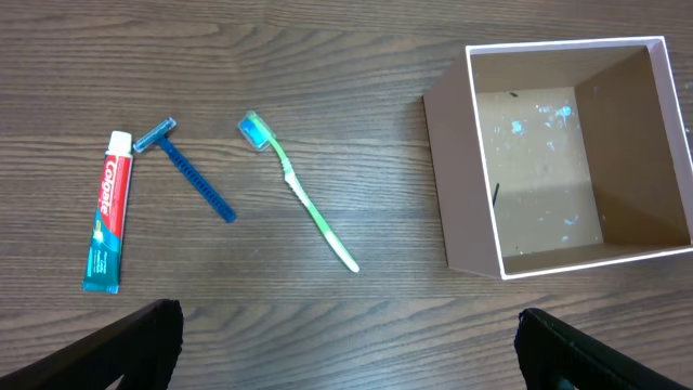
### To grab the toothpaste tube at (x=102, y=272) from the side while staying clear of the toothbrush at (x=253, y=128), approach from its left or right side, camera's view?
Left

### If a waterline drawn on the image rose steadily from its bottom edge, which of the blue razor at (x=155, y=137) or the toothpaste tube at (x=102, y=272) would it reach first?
The toothpaste tube

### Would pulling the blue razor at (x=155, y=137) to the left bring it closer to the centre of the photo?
No

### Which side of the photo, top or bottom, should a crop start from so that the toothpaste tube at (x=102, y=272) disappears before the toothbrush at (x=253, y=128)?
Bottom

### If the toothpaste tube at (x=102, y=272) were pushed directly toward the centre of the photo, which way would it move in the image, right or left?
Right

